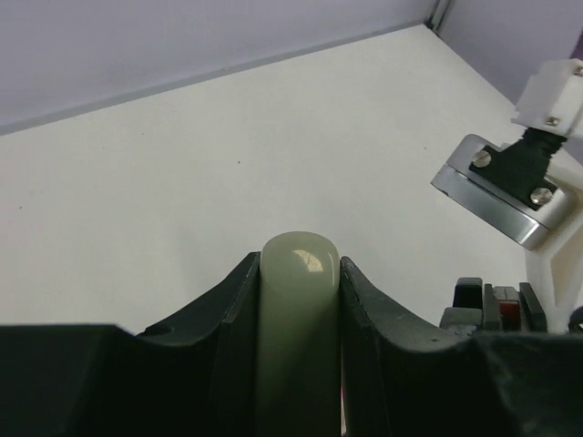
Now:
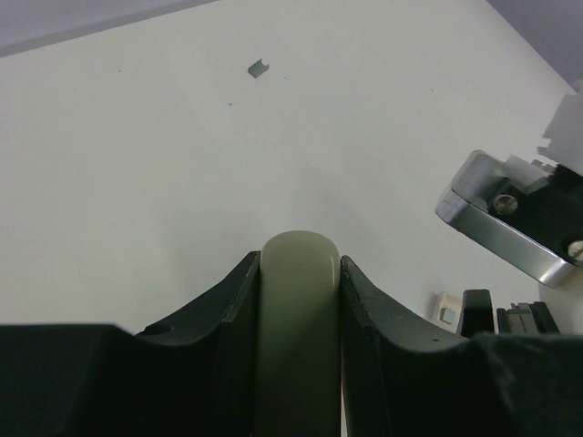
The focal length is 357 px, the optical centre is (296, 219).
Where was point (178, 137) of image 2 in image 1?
[192, 192]
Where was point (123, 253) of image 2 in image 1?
[135, 296]
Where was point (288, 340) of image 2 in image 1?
moved
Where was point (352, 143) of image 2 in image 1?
[350, 197]
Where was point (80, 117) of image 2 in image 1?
[106, 174]
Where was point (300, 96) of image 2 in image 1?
[303, 155]
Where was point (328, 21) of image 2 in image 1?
[330, 89]
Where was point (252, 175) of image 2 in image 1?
[257, 226]
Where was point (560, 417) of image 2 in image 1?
on the gripper
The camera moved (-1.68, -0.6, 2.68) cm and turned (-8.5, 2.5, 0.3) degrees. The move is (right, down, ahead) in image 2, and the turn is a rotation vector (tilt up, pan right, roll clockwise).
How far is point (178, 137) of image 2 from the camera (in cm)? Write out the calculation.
Same point in image 1: (192, 192)
Lens distortion: small
Without the rotation = (192, 192) rotated by (8.5, -2.5, -0.3) degrees = (172, 138)
Disparity in x = 172 − 178 = -6 px, too small to triangulate
Estimated depth ≈ 38.4 cm
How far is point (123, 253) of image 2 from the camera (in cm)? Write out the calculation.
Same point in image 1: (135, 296)
Lens distortion: small
Without the rotation = (135, 296) rotated by (8.5, -2.5, -0.3) degrees = (120, 244)
Disparity in y = 244 − 253 = -9 px, too small to triangulate
Estimated depth ≈ 33.0 cm
